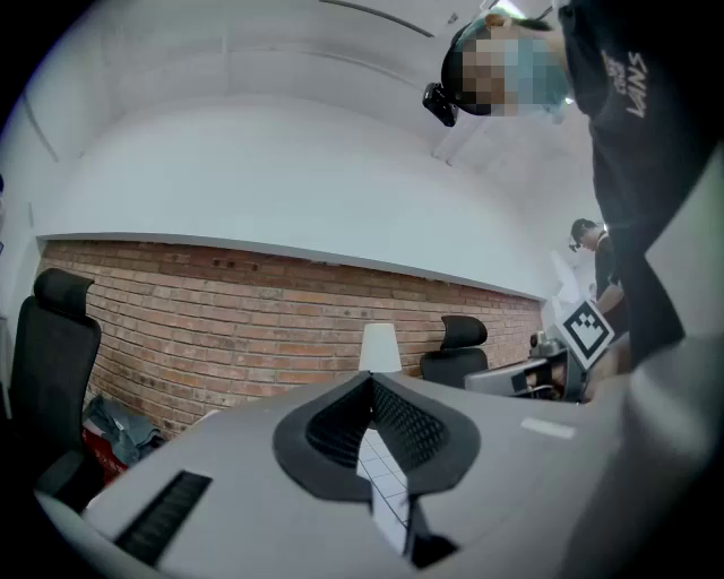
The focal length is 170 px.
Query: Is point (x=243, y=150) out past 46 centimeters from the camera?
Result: Yes.
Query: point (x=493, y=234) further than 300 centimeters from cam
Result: No.
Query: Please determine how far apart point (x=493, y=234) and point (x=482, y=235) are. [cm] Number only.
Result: 23.7
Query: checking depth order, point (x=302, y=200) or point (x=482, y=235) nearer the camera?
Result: point (x=302, y=200)
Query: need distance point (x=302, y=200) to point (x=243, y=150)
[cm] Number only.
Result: 55.1
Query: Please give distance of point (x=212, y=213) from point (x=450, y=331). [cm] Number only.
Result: 120.8
